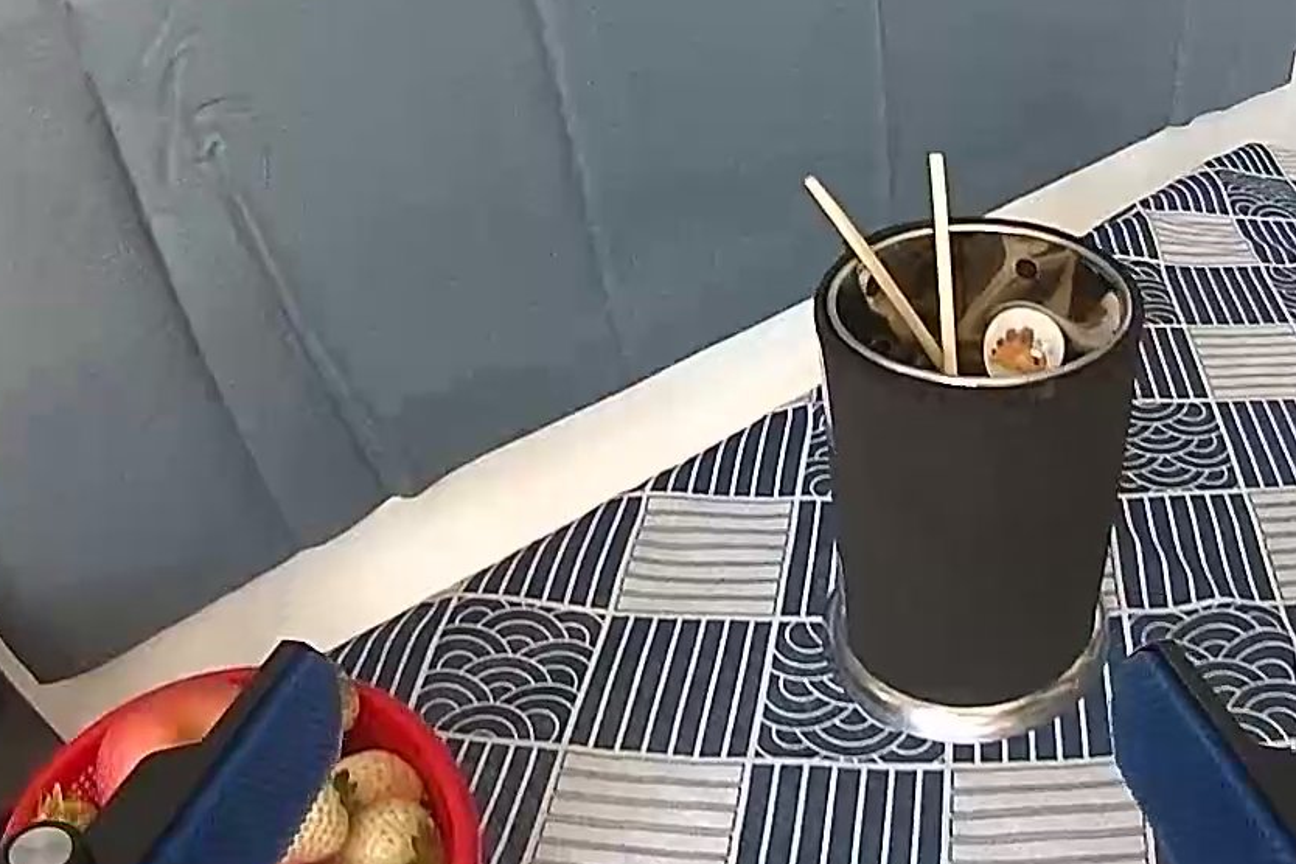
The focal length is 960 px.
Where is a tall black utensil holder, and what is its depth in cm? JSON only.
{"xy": [978, 488], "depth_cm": 27.8}
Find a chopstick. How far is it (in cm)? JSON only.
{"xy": [900, 306], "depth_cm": 33.2}
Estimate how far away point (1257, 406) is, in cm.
47.0
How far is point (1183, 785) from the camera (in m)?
0.088
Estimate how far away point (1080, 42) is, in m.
0.641
